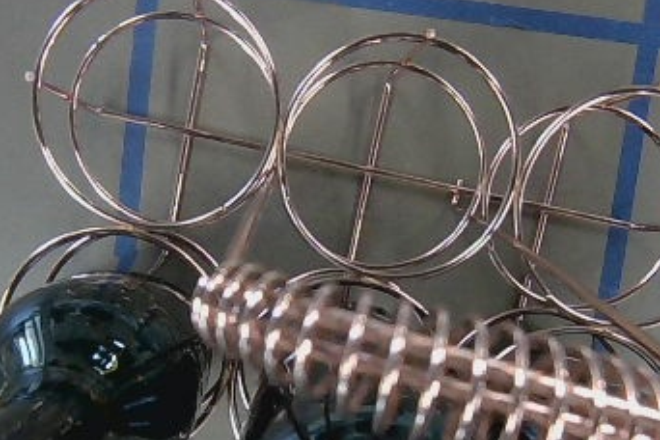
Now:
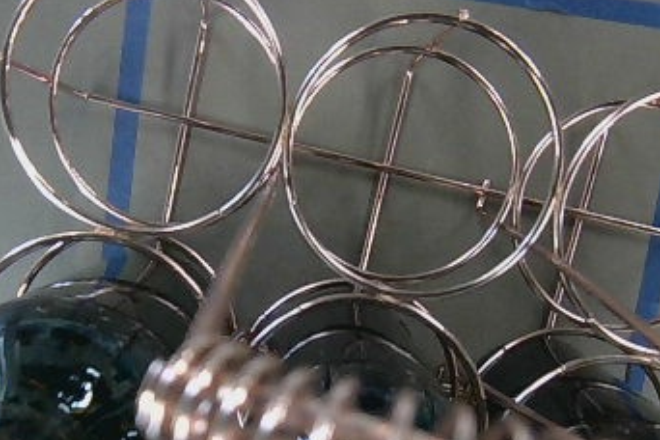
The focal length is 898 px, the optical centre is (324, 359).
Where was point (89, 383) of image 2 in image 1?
[115, 353]
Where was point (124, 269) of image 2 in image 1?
[135, 264]
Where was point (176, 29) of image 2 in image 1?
[178, 51]
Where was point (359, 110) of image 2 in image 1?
[344, 120]
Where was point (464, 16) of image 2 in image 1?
[430, 35]
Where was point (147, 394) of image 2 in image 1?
[190, 307]
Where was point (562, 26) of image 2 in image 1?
[524, 40]
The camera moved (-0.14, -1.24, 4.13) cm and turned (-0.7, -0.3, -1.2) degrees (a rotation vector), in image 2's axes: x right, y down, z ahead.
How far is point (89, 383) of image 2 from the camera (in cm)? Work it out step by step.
In image 1: (115, 353)
Lens distortion: small
Corrected for the turn = (115, 353) rotated by (0.7, 0.3, 1.2) degrees = (120, 338)
Disparity in y = 338 − 383 = -45 px
Pixels from centre = 338 − 359 = -21 px
Depth = (focal length × move down − pixels from centre × move ahead) / disparity = (898 × (-1.24) − (-21) × 4.13) / (-45) = (-1113.52 − (-86.73)) / (-45) = -1026.79 / (-45) = 22.8 cm
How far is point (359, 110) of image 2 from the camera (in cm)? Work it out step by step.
In image 1: (344, 120)
Lens distortion: small
Corrected for the turn = (344, 120) rotated by (0.7, 0.3, 1.2) degrees = (354, 109)
Disparity in x = 354 − 359 = -5 px, too small to triangulate
Estimated depth ≈ 38.4 cm
